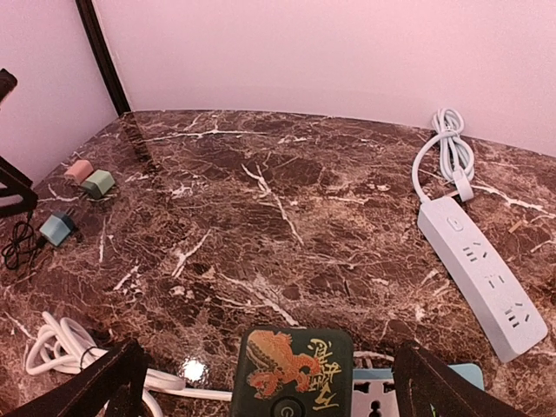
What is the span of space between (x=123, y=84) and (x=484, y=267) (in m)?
0.839

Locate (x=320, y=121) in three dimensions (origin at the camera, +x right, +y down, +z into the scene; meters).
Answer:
(0.084, -0.147, 0.480)

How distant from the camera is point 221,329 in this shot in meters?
0.240

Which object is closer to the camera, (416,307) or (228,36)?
(416,307)

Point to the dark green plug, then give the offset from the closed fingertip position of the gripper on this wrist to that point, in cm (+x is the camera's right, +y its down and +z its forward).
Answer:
(99, 183), offset (-26.5, -9.2, 31.6)

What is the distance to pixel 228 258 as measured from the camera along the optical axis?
29.8 cm

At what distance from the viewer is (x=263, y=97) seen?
55.4 centimetres

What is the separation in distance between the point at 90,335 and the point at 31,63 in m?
0.612

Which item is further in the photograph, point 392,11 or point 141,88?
point 141,88

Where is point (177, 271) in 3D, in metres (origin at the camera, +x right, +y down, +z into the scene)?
(-0.096, 0.064, 0.294)

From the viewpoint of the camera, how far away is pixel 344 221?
30.9 cm

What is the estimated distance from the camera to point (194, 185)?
400 mm

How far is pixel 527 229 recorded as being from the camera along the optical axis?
252 mm

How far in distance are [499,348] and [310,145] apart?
35.1 centimetres

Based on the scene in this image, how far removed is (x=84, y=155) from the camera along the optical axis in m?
0.554

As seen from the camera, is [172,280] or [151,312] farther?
[172,280]

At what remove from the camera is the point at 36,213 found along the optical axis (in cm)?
42.9

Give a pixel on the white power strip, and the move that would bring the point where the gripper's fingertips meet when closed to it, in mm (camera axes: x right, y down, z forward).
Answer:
(482, 278), offset (177, 6, 107)

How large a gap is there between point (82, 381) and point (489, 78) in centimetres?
54.5
